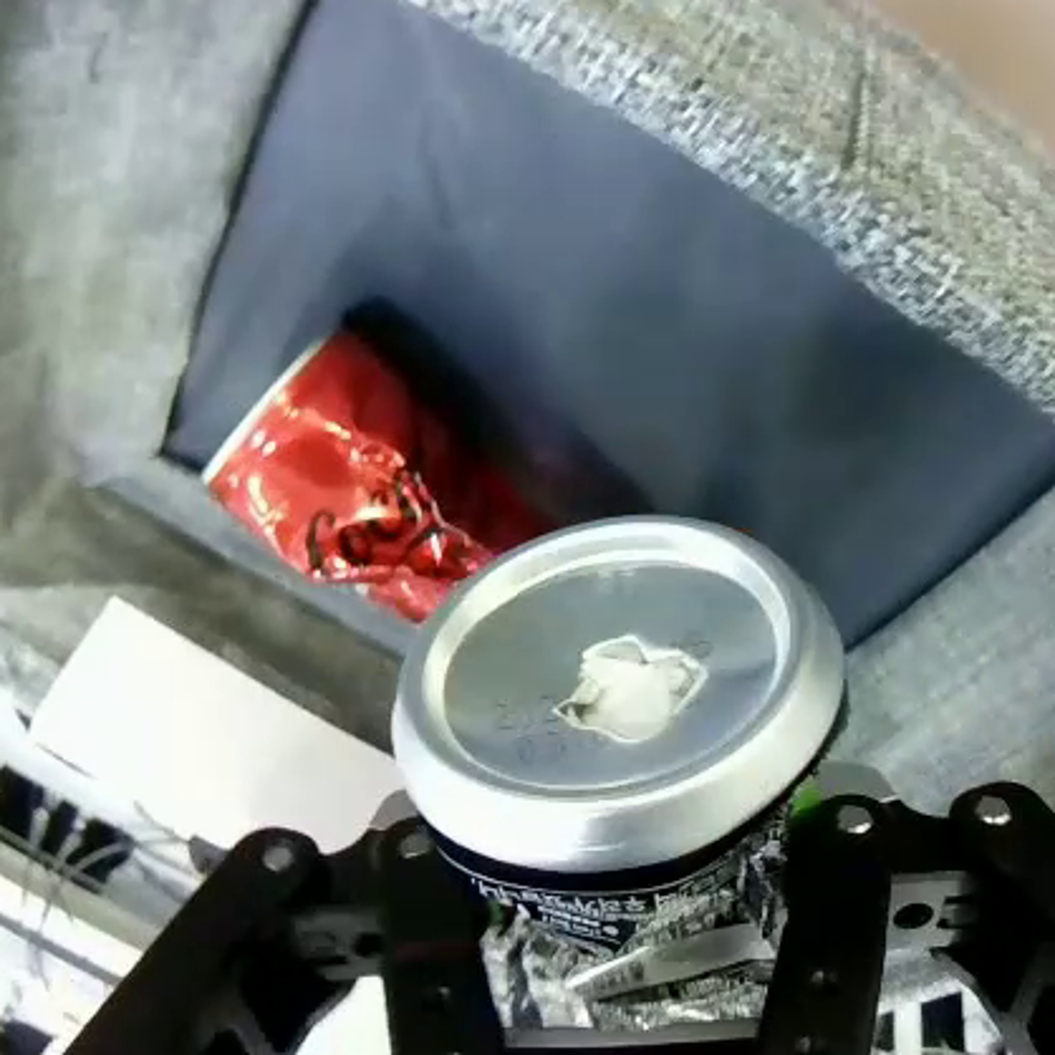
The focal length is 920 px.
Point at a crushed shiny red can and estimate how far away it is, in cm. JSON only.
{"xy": [359, 485], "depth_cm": 19.3}
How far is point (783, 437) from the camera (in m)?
0.217
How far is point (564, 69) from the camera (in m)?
0.080
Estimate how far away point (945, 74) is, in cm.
16.2
